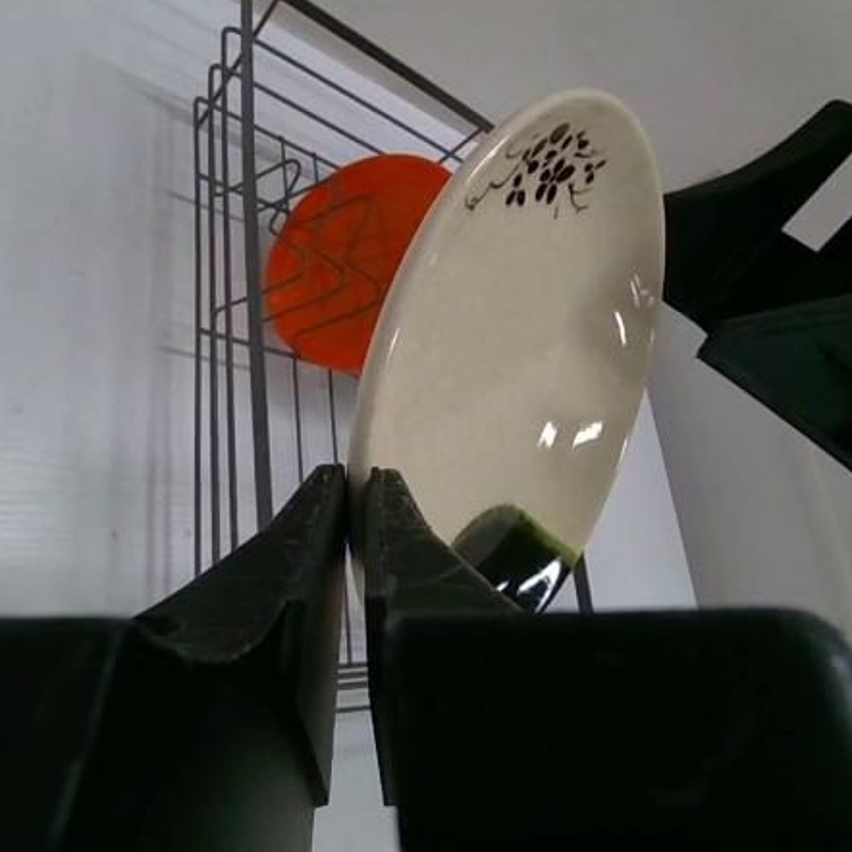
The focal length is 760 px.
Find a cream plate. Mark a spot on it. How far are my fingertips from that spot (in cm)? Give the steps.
Where the fingertips would meet: pixel (353, 482), depth ≈ 14.9 cm
Cream plate: pixel (504, 378), depth ≈ 19.3 cm
Ahead = object depth - fingertip depth = 19.3 - 14.9 = 4.4 cm
Right of the fingertips ≈ 3.7 cm
Down from the fingertips ≈ -2.2 cm
Total distance = √(ahead² + right² + down²) = √(4.4² + 3.7² + (-2.2)²) = 6.2 cm
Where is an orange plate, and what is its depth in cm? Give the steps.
Position in the image: (342, 243)
Edge pixels: (296, 351), (386, 155)
Apparent size = √((386 - 296)² + (351 - 155)²) = 216 px
Real size ≈ 14.3 cm
Distance = focal length · real size / apparent size = 760 · 14.3 / 216 = 50.3 cm
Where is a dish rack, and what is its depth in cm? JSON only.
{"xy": [286, 114], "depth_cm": 58.6}
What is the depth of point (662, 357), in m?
0.960
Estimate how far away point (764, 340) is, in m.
0.212
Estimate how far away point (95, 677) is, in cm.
3.4
